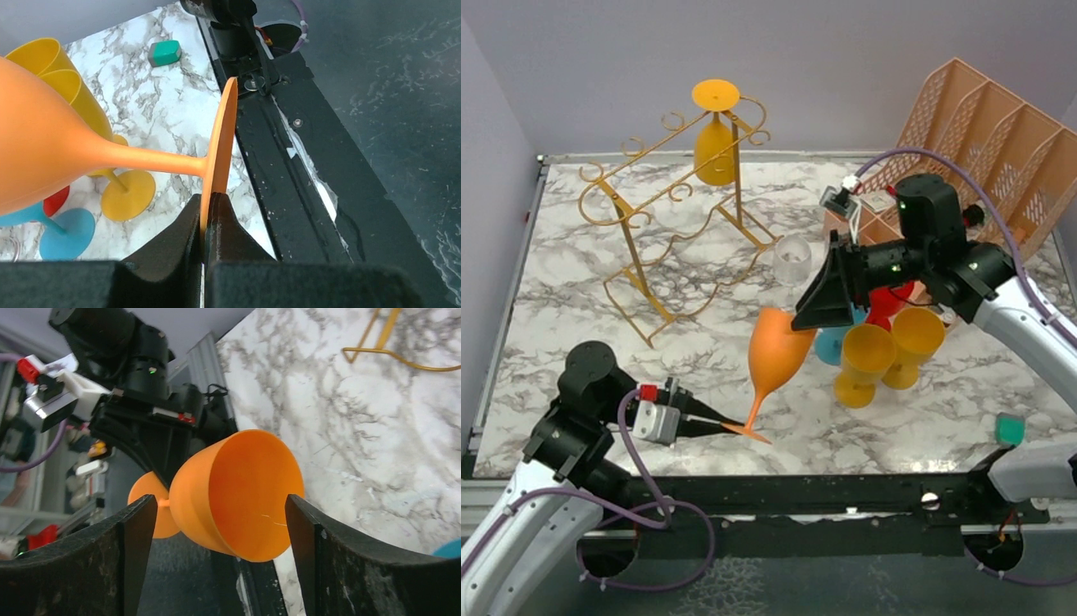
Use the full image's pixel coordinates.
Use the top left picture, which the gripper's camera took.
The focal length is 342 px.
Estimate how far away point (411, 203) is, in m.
0.331
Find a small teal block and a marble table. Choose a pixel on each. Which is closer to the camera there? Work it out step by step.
Small teal block: at (165, 53), depth: about 57.2 cm
Marble table: at (156, 123), depth: about 49.9 cm
Depths: 49.9 < 57.2
Closer: marble table
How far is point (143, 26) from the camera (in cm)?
68.5
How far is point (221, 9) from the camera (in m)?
0.429
